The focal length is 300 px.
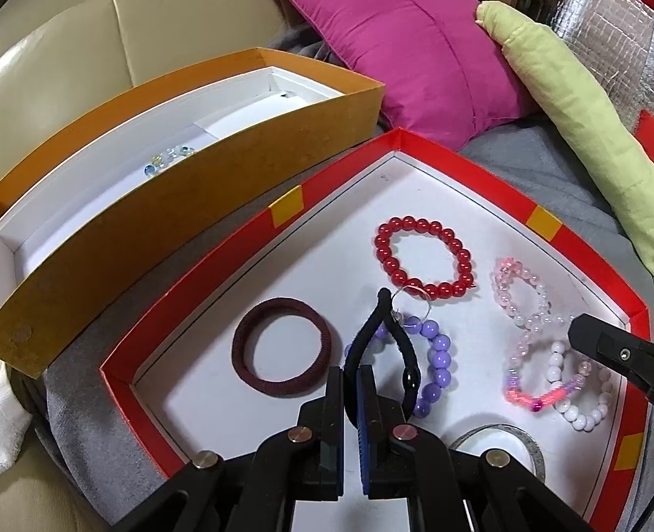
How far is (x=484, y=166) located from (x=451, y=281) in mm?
162

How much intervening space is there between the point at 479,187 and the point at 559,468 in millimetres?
199

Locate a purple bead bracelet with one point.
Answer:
(436, 361)

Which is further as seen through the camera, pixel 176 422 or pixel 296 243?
pixel 296 243

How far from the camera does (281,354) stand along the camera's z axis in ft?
0.454

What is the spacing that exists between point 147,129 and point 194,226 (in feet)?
0.456

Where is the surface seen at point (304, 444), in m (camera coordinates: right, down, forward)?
(-0.007, 0.047, 0.070)

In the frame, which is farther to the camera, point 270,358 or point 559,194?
point 559,194

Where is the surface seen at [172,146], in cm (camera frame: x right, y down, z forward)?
(-14.2, -11.3, 23.7)

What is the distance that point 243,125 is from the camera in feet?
0.828

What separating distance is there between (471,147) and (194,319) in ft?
1.019

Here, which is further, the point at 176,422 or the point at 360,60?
the point at 360,60

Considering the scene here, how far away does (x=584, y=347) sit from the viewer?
10.0 centimetres

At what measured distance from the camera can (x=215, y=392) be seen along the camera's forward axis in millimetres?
126

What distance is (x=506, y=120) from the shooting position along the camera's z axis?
0.318 m

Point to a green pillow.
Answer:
(600, 142)

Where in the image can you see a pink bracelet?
(522, 294)

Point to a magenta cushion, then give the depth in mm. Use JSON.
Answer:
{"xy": [409, 44], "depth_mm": 241}

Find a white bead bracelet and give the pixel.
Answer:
(585,410)

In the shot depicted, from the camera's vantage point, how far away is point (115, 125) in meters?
0.224

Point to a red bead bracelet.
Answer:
(423, 262)

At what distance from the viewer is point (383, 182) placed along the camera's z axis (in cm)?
21.6

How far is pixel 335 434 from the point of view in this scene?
0.074 metres
